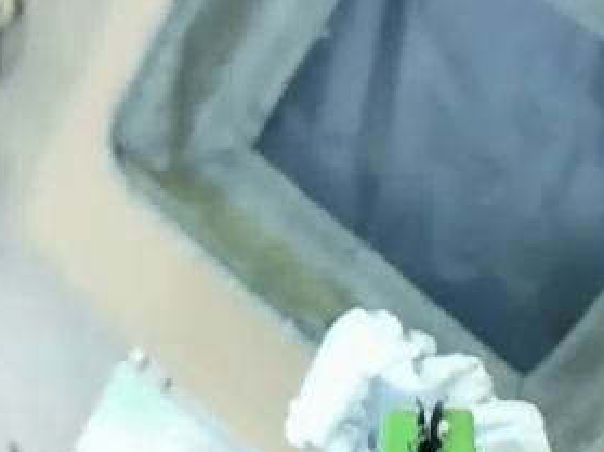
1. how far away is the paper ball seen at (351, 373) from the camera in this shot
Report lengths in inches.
6.5 in
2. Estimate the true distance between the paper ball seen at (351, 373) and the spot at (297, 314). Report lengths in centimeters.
21.4 cm
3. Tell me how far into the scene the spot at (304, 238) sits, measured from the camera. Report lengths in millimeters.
441 mm
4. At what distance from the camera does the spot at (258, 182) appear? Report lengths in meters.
0.452 m
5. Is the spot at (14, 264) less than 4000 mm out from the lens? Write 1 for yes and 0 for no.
1
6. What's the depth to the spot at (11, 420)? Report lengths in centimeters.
190.1 cm
